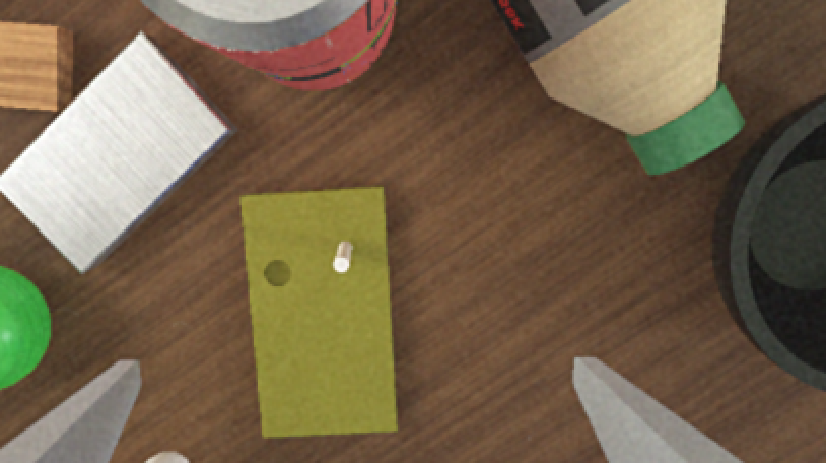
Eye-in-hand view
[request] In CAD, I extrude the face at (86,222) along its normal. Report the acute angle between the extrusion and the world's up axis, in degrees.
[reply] 0
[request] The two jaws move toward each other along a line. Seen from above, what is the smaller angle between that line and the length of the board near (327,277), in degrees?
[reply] 87
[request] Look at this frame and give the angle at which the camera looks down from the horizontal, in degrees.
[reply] 82
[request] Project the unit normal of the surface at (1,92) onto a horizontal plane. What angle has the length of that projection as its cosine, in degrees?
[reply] 90
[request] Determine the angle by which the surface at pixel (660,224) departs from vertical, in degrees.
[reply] 90
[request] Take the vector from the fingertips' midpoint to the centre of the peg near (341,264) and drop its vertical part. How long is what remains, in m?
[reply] 0.01
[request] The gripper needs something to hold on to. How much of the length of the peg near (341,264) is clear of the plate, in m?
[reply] 0.03
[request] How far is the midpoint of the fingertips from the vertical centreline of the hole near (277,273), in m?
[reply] 0.03
